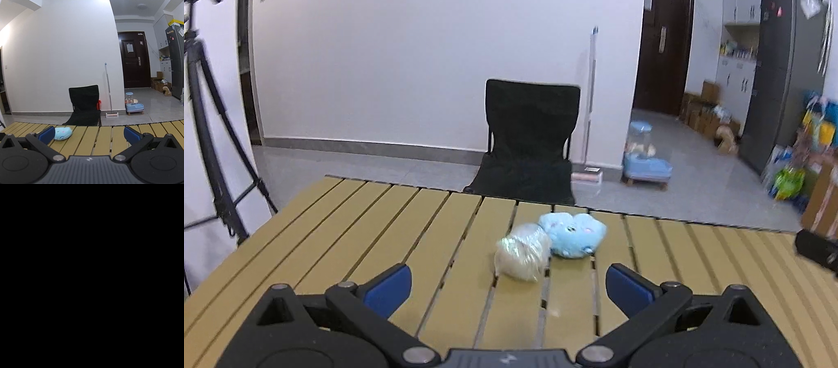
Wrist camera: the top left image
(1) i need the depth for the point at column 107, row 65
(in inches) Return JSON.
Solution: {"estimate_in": 62}
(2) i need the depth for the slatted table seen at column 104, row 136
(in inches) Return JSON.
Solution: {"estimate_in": 16}
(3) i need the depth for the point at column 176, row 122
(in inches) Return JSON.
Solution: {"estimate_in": 15}
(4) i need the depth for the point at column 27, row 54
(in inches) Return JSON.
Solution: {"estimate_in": 72}
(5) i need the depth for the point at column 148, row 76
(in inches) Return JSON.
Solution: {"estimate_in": 138}
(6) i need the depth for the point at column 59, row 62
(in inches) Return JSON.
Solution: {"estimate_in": 68}
